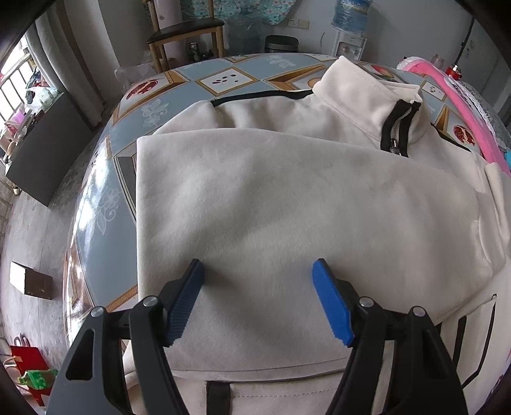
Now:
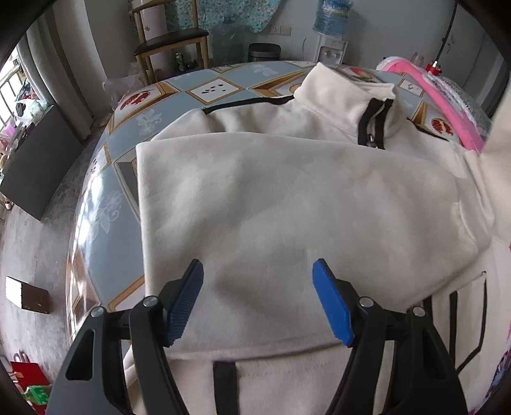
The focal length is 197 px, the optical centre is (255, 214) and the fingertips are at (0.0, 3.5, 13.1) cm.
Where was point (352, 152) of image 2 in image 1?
[374, 158]
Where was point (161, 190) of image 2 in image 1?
[160, 191]
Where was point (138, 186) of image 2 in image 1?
[136, 186]
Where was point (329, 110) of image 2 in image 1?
[351, 109]
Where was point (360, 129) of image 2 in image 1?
[384, 132]
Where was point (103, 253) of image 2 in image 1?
[99, 255]
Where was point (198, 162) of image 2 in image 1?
[202, 161]
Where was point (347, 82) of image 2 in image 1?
[372, 79]
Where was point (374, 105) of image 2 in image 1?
[401, 108]
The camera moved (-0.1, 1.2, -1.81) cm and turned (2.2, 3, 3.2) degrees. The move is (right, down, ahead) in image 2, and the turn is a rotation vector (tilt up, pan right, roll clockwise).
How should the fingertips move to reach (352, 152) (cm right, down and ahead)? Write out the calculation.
Match in image 1: (374, 158)
Lens distortion: too large to triangulate
Depth: about 16.7 cm
Right of the camera: about 9.5 cm
Down from the camera: about -6.0 cm
Offset = (right, down, depth) - fingertips = (9.5, -6.0, 16.7) - (0.0, 3.5, 13.1) = (9.5, -9.5, 3.6) cm
Between the fingers? no
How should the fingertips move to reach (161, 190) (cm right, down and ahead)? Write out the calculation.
Match in image 1: (160, 191)
Lens distortion: small
Without the rotation = (160, 191) rotated by (-2.2, -3, -3.2) degrees = (146, 204)
Disparity in x = 146 - 161 = -15 px
Pixels from centre = 146 - 255 = -109 px
Depth = (focal length * move right - pixels from centre * move ahead) / disparity = (197 * (-0.1) - (-109) * (-1.81)) / (-15) = (-19.7 - 197.29) / (-15) = -216.99 / (-15) = 14.5 cm
Right of the camera: about -7.5 cm
Down from the camera: about -2.0 cm
Offset = (right, down, depth) - fingertips = (-7.5, -2.0, 14.5) - (0.0, 3.5, 13.1) = (-7.5, -5.5, 1.4) cm
Between the fingers? no
